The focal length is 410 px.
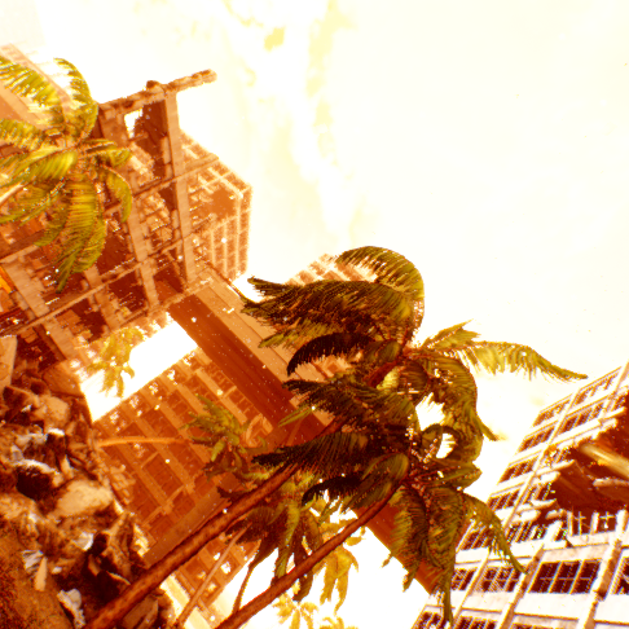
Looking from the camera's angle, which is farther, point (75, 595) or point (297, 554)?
point (297, 554)

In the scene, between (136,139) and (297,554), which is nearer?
(136,139)

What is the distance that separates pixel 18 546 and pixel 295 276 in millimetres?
62231

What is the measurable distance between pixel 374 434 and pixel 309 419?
29.5 metres

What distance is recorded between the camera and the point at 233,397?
6090 cm

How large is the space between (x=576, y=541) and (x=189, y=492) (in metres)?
42.9

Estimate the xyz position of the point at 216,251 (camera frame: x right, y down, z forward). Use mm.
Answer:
(-18579, -12068, 76769)

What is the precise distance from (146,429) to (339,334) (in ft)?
150

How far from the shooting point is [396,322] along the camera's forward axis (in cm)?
996

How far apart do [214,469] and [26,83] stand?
25.2 meters

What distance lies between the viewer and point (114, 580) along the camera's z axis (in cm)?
1211

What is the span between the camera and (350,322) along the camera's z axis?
1161 centimetres

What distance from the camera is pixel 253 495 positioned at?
9.88 meters

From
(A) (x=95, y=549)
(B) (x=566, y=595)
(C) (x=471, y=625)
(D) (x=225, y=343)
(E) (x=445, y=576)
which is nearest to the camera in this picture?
(E) (x=445, y=576)

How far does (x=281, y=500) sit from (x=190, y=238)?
18.1 metres

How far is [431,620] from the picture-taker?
1032 inches

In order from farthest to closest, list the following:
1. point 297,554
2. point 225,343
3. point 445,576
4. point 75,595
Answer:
point 225,343, point 297,554, point 75,595, point 445,576

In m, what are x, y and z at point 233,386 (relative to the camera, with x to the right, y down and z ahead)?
(-10.66, 9.14, 54.56)

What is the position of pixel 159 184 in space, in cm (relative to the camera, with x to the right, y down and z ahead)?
(-836, -705, 2146)

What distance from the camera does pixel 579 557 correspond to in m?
18.7

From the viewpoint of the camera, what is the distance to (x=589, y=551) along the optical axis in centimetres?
1842

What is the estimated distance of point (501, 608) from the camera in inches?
809

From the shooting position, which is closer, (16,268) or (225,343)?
(16,268)
